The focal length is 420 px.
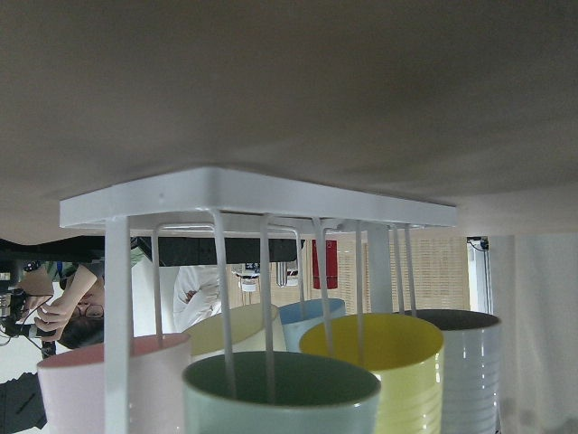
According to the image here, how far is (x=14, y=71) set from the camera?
69 millimetres

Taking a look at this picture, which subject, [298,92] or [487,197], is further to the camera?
[487,197]

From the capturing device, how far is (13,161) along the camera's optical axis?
0.131 meters

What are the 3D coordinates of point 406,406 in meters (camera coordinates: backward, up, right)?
(-0.191, -0.085, 0.053)

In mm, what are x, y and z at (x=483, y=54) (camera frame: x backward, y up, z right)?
(-67, 26, 31)

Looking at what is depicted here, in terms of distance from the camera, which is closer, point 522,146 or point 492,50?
point 492,50

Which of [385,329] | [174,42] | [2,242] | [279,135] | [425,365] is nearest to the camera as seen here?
[174,42]

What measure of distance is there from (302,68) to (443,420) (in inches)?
9.37

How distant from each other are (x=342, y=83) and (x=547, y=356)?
1.670 m

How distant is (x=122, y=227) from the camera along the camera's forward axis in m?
0.177

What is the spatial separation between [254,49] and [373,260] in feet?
0.981

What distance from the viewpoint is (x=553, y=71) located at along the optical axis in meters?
0.073

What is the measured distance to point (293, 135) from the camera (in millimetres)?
109

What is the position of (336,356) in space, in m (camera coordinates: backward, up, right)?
(-0.236, -0.077, 0.026)

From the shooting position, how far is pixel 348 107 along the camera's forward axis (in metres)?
0.089

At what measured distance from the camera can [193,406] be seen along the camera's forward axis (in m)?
0.143

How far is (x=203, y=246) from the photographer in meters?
0.715

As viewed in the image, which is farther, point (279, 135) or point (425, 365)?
point (425, 365)

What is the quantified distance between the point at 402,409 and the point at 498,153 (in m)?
0.122

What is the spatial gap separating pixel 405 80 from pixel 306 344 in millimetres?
185

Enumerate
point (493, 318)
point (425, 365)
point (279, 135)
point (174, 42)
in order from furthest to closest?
point (493, 318) → point (425, 365) → point (279, 135) → point (174, 42)

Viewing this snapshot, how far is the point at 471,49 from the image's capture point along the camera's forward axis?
0.213ft

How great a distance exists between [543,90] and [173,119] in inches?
3.04
